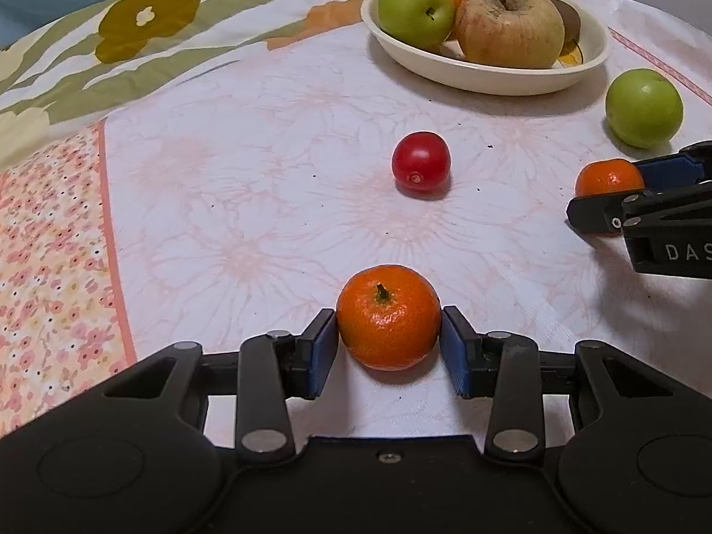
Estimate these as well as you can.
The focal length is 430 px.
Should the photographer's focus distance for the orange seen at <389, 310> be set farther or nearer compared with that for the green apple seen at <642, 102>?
Nearer
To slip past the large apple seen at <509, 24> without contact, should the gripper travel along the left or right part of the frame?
Left
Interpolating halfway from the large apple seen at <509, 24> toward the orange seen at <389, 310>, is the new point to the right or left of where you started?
Left
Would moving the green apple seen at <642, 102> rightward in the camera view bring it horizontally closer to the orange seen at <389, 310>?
No
